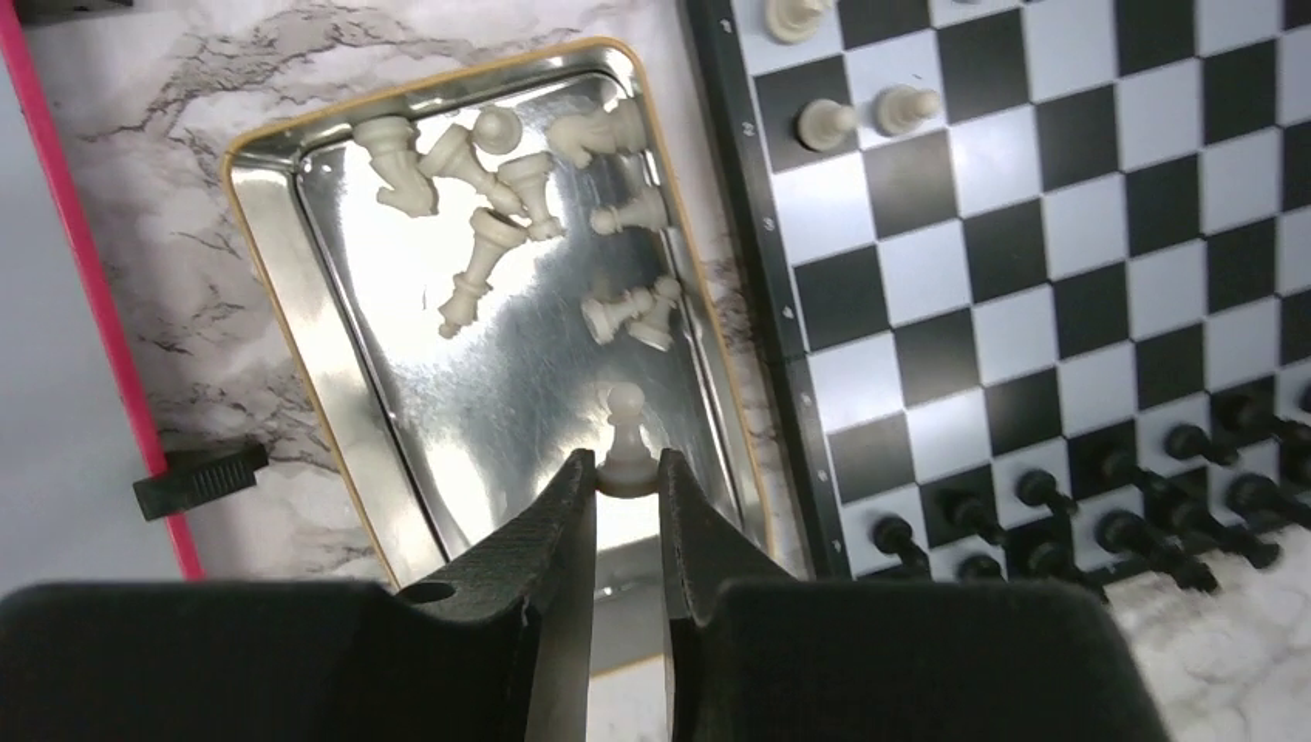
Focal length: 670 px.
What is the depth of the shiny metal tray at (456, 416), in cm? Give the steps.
Actual span ~ 13.5 cm
Edges: (311, 396), (702, 280)
Apparent span = sqrt((702 - 311)**2 + (396 - 280)**2) = 408 px
Distance = focal length * actual span / apparent span = 670 * 13.5 / 408 = 22.2 cm
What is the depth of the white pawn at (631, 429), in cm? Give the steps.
Actual span ~ 2.5 cm
Edges: (625, 497), (635, 385)
Apparent span = sqrt((635 - 625)**2 + (497 - 385)**2) = 112 px
Distance = focal length * actual span / apparent span = 670 * 2.5 / 112 = 15.0 cm
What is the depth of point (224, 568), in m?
0.251
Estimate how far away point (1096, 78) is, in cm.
23.0
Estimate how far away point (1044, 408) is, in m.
0.261
